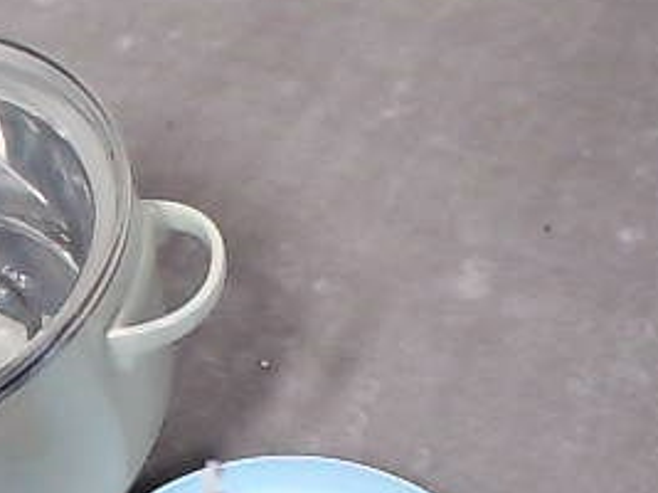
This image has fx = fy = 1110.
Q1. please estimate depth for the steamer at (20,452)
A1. 38.5 centimeters

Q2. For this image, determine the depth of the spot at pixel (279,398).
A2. 52.0 centimeters

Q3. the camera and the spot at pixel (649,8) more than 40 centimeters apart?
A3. yep

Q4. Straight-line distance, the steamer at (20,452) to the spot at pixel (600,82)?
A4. 42.6 centimeters

